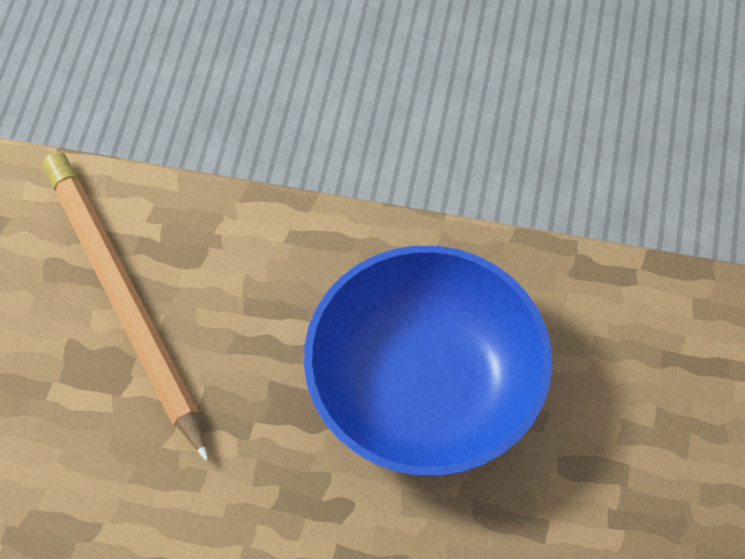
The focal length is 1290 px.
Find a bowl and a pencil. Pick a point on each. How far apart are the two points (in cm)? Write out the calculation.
Bowl: pixel (427, 360), depth ≈ 48.7 cm
Pencil: pixel (125, 299), depth ≈ 49.2 cm
Difference across the image ≈ 11.8 cm
Depth difference = 49.2 − 48.7 = 0.5 cm
Total distance = √(difference across the image² + depth difference²) = √(11.8² + 0.5²) = 11.8 cm
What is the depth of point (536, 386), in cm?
46.2
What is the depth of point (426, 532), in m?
0.463
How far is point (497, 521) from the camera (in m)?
0.464
